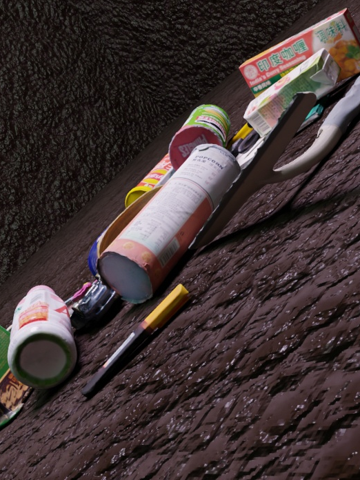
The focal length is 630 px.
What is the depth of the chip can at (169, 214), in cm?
70.6
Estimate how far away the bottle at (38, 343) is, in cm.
70.6
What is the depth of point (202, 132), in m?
0.874
